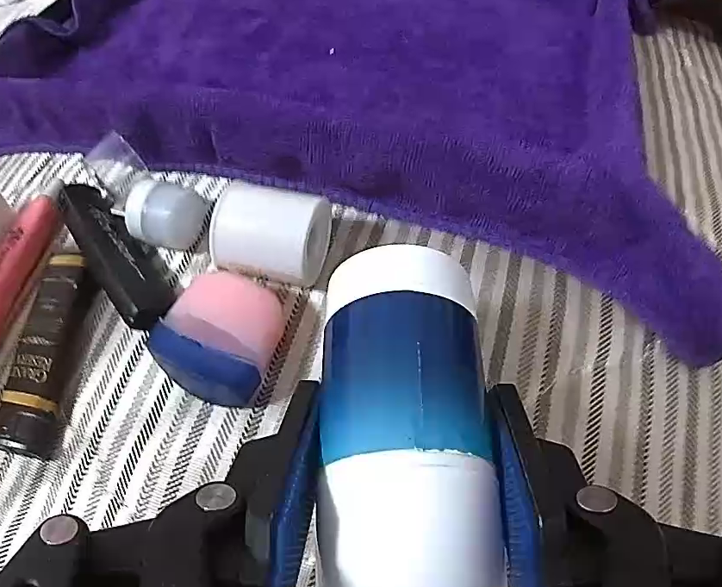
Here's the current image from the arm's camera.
Q1. Now determine: pixel x=27, y=452 or pixel x=615, y=17, which is farther from the camera?
A1. I think pixel x=615, y=17.

Q2. How far into the scene is pixel x=647, y=502, counting from the camera? Round it.
A2. Looks like 0.12 m.

Q3. camera to pixel x=615, y=527 distance pls
Round it.
A3. Its depth is about 0.07 m.

Q4. When you look at this picture and think about how far things are from the camera, which would you say is nearer, pixel x=255, y=583 or pixel x=372, y=90?
A4. Pixel x=255, y=583, by the look of it.

Q5. Between pixel x=615, y=17 and pixel x=27, y=452, how far is it? Round it.
A5. About 0.29 m.

Q6. Measure pixel x=647, y=502 to pixel x=255, y=583, straight line. Round it.
A6. It comes to 0.11 m.

